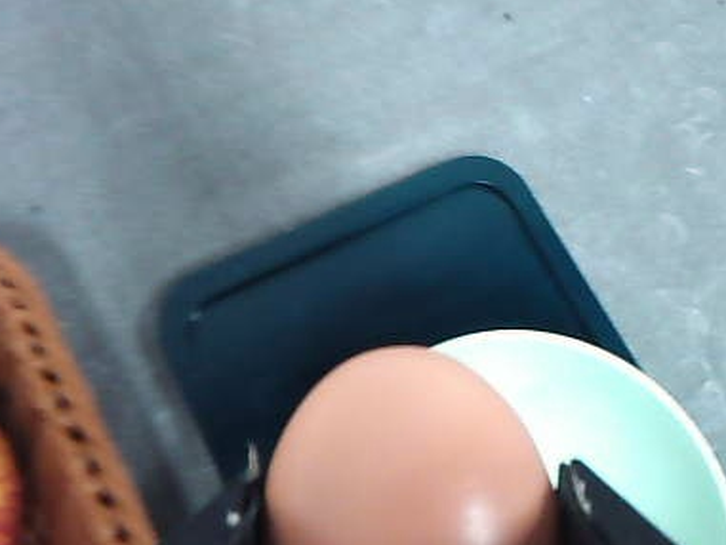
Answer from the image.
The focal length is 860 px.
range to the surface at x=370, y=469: 10.8 cm
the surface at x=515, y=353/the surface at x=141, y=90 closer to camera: the surface at x=515, y=353
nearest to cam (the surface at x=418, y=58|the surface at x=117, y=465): the surface at x=117, y=465
